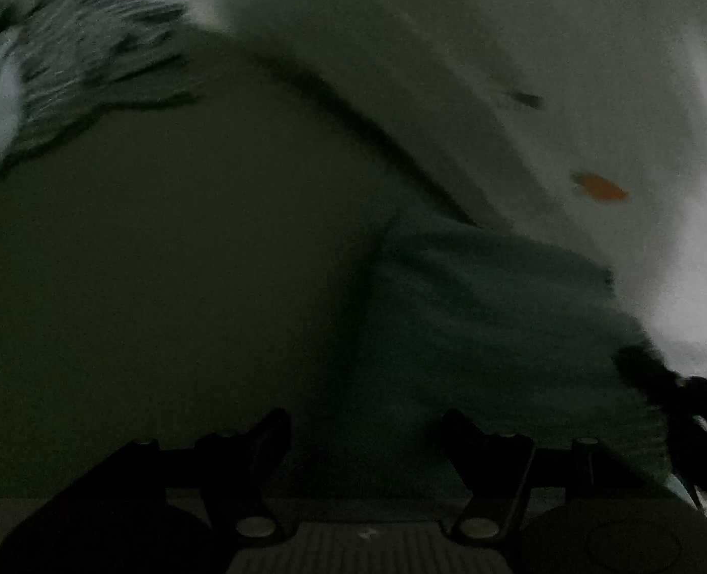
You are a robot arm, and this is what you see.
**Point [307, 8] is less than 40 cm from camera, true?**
yes

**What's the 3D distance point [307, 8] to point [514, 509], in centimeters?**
About 36.2 cm apart.

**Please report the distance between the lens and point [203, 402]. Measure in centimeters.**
Looks like 16.4 cm.

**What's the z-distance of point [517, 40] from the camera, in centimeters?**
It's roughly 23.4 cm from the lens.

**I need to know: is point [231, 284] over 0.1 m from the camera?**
yes

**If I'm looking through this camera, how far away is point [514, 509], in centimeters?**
Roughly 5.7 cm.

